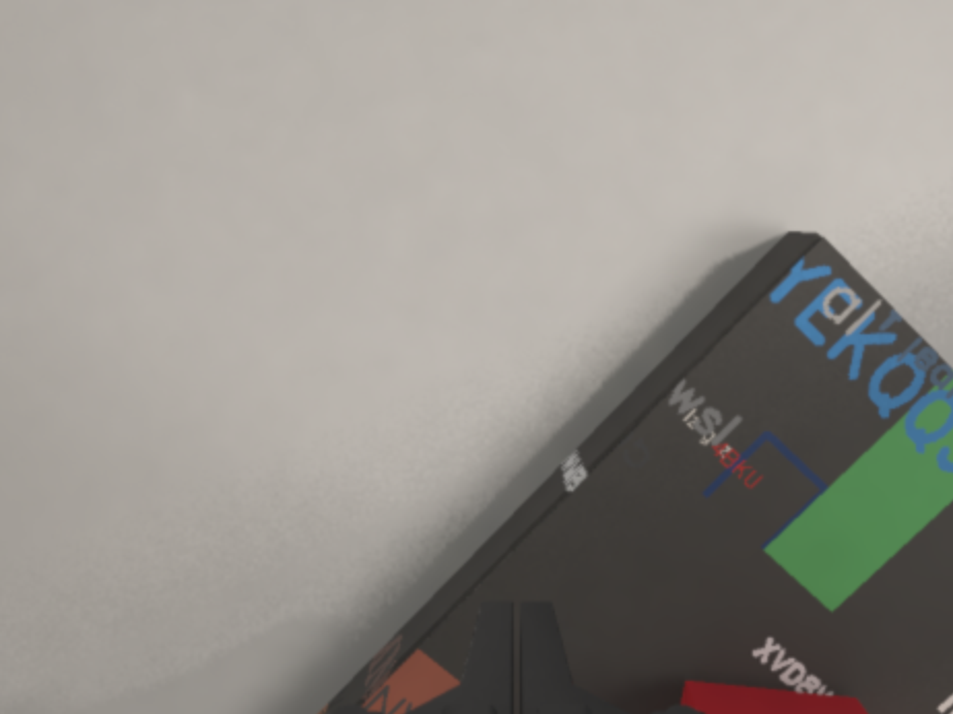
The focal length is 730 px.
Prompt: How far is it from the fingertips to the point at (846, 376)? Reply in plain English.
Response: I estimate 3.0 in.

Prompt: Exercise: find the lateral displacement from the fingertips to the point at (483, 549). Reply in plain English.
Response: My estimate is 0.3 in to the left.

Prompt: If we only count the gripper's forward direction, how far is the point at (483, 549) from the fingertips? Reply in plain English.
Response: The point at (483, 549) is 1.3 in ahead.

